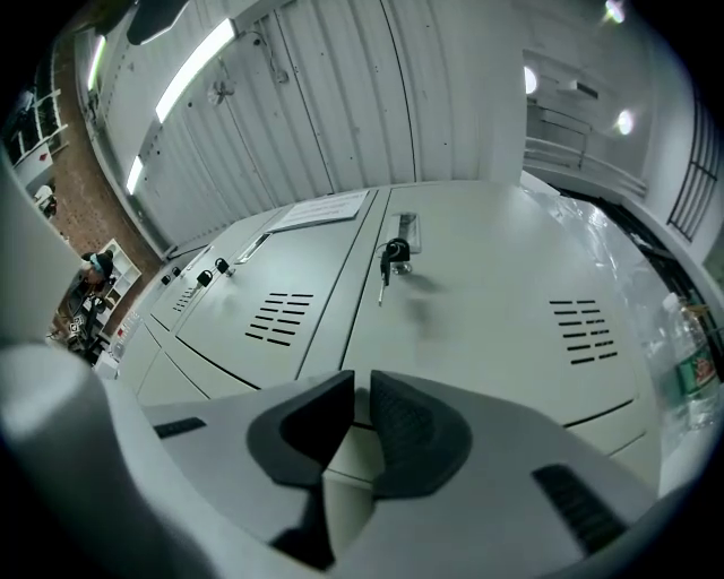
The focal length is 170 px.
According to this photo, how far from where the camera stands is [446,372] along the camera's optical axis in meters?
0.097

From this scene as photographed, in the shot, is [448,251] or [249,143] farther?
[249,143]

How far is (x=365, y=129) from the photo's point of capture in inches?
39.79

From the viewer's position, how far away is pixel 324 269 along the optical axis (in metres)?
0.201

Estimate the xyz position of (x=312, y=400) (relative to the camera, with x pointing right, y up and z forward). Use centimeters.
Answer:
(-2.2, -5.3, 6.8)

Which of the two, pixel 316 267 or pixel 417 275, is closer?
pixel 417 275

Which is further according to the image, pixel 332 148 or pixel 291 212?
pixel 332 148

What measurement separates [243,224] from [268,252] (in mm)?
349

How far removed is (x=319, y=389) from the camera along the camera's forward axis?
0.082 metres

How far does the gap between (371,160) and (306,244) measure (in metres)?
1.344

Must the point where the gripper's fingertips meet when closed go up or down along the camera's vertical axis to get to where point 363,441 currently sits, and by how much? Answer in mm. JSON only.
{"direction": "down", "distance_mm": 39}

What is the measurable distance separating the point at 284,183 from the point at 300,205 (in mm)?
1428

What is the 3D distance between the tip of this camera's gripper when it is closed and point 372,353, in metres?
0.021

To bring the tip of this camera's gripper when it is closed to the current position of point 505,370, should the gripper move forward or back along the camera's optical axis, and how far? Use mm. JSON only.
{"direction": "back", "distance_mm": 22}

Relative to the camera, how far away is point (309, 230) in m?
0.295

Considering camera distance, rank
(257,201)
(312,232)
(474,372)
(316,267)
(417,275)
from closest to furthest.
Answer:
1. (474,372)
2. (417,275)
3. (316,267)
4. (312,232)
5. (257,201)

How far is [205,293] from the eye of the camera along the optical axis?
24.6cm

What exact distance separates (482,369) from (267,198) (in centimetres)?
213.7

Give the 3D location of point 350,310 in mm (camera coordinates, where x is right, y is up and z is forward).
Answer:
(-9, -22, 151)

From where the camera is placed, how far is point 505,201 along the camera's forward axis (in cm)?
23.3

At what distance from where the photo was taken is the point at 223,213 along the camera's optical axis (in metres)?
1.843

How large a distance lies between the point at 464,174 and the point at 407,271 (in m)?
1.489

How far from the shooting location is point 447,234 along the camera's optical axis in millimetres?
197

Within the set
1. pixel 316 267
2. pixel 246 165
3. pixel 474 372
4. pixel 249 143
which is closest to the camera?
pixel 474 372

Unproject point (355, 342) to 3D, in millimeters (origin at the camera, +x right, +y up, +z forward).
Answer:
(-4, -43, 128)

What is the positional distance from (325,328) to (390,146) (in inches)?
58.02

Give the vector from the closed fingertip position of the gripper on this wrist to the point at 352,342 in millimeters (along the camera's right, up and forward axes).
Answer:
(1, 9, 23)
